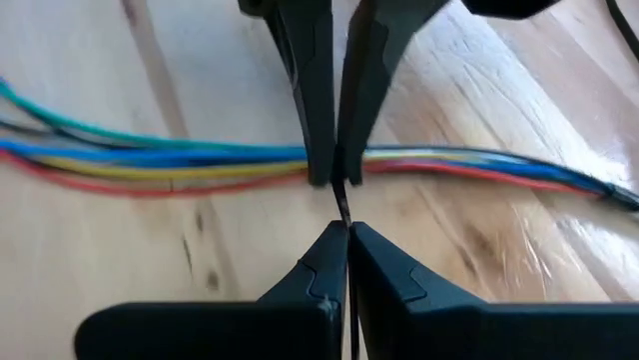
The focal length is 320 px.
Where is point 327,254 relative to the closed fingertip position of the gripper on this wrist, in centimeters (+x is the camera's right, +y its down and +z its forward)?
(-0.8, -0.1, -3.2)

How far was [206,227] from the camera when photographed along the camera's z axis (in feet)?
0.392

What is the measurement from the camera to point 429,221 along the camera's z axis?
5.17 inches

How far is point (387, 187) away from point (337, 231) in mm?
48

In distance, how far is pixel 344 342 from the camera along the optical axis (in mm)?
111

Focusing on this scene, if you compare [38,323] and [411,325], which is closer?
[411,325]

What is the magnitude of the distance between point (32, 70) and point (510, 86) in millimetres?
218

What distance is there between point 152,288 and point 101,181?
1.79 inches

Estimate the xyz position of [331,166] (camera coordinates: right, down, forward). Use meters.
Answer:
(0.004, -0.005, 0.108)

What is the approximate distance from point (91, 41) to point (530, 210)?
20.6 cm

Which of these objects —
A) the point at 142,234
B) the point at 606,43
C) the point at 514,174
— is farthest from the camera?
the point at 606,43

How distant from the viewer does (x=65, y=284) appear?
0.107 m

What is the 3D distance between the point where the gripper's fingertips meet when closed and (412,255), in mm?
32

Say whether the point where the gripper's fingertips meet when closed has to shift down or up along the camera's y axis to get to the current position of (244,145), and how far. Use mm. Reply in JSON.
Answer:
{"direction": "up", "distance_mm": 33}

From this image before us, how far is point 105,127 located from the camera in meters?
0.128

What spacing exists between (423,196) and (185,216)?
9.5 cm

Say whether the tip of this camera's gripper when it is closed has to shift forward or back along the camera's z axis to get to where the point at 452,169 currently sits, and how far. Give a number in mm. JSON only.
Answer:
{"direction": "forward", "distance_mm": 28}

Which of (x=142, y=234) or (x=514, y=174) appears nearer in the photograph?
(x=142, y=234)

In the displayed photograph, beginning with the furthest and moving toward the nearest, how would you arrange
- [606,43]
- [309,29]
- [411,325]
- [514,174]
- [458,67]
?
[606,43] → [458,67] → [514,174] → [309,29] → [411,325]

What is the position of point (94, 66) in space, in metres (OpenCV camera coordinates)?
(-0.097, -0.049, 0.138)

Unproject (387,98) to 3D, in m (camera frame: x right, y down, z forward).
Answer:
(0.032, -0.038, 0.151)

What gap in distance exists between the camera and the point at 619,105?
167 millimetres

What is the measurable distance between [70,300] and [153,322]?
0.099 metres

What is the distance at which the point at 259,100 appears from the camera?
0.142 metres

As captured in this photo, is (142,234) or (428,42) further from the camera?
(428,42)

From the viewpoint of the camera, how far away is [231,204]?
0.124 meters

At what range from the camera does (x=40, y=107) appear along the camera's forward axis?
128 millimetres
